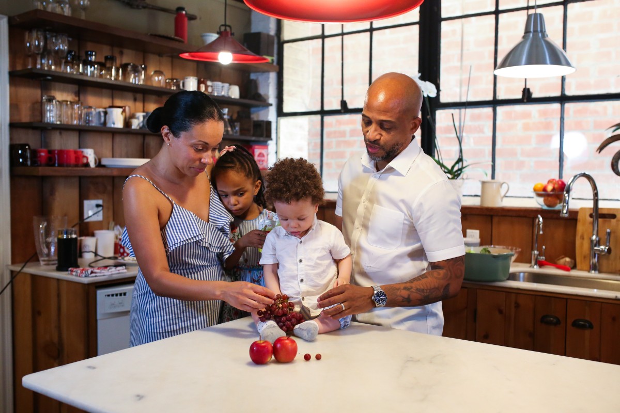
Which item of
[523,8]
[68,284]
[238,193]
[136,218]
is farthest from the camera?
[523,8]

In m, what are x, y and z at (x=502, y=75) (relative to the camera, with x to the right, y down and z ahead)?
(1.06, -0.73, 3.19)

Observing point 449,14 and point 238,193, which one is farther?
point 449,14

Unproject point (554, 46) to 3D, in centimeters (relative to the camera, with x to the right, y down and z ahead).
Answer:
(127, -84, 301)

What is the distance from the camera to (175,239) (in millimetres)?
1874

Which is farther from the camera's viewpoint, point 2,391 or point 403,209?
point 2,391

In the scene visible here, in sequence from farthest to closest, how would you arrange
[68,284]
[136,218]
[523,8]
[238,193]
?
[523,8] → [68,284] → [238,193] → [136,218]

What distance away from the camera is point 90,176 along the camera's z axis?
386 cm

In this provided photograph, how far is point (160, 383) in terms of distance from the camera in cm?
132

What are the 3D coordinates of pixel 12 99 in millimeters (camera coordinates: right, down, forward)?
(-1771, -634, 3438)

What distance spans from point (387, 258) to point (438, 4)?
9.41ft

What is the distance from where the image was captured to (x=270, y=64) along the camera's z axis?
4.82m

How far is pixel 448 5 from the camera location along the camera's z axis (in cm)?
418

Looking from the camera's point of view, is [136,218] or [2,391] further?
[2,391]

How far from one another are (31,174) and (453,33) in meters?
2.96

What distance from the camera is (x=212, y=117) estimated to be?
1.89m

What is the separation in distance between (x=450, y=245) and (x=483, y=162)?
2341 mm

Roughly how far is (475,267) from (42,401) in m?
2.59

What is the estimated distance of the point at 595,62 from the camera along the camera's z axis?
3.60 metres

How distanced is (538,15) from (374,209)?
181 cm

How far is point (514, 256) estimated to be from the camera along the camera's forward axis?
10.5 ft

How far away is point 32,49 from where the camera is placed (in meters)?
3.44

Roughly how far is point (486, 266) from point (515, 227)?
66 cm
